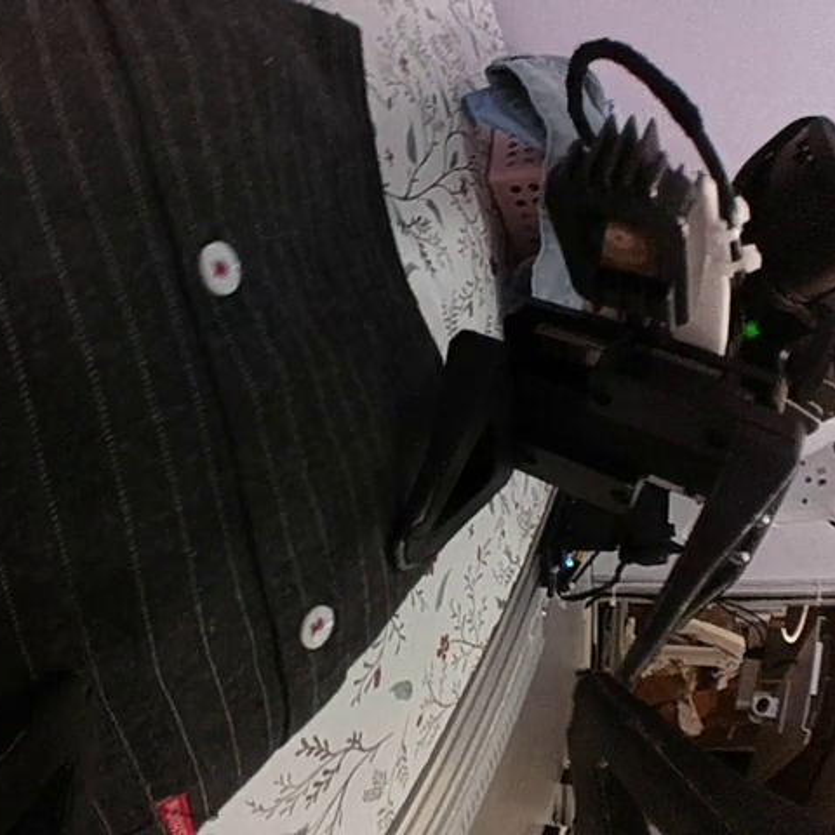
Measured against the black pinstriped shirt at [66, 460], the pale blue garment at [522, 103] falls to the right in the image.
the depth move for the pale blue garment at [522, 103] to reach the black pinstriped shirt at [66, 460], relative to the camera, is closer
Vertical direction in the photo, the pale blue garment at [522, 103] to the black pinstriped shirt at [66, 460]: down.
